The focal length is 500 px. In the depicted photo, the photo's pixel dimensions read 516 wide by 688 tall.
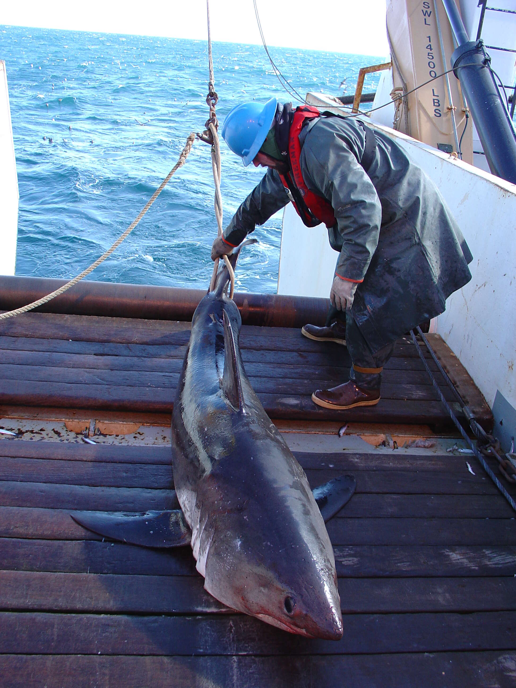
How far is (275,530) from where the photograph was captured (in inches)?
77.1

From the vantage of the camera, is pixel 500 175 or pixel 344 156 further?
pixel 500 175

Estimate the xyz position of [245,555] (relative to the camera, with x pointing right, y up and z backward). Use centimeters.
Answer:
(-5, -82, -195)

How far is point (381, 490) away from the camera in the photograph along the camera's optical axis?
284 cm

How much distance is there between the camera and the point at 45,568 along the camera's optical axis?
2221 mm

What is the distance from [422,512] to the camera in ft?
8.92

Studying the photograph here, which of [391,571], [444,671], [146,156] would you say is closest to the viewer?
[444,671]

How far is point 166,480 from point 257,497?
2.91ft

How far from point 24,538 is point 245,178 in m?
19.0

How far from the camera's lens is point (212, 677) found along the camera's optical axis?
1886mm

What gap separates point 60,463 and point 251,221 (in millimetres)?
2233

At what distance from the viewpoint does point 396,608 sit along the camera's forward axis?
220 centimetres

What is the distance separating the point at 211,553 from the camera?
82.0 inches

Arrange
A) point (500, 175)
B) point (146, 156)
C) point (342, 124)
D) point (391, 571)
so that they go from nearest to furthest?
point (391, 571) < point (342, 124) < point (500, 175) < point (146, 156)

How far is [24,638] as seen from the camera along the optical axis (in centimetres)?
194

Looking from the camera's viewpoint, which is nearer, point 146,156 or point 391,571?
point 391,571

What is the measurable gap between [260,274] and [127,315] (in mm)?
9081

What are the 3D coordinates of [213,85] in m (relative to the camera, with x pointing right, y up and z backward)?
(-0.32, 1.87, -3.64)

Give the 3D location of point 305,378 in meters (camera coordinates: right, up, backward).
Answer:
(0.37, -0.26, -3.87)

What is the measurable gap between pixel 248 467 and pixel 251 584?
48 centimetres

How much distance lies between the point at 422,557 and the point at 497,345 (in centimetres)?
174

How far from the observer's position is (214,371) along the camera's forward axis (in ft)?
9.42

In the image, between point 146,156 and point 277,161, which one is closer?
point 277,161
